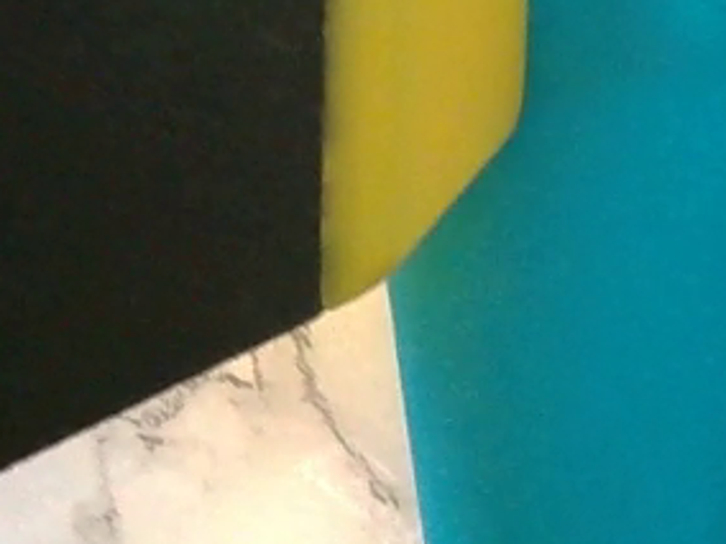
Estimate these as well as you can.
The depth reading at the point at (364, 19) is 66 millimetres.
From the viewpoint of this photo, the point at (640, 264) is 91 millimetres away.
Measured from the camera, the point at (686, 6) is 90 millimetres away.
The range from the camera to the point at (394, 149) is 70 millimetres.
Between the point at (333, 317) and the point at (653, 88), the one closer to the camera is the point at (653, 88).
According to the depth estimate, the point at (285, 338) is 115 millimetres from the camera.
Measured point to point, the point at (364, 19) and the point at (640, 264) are 38 millimetres apart.
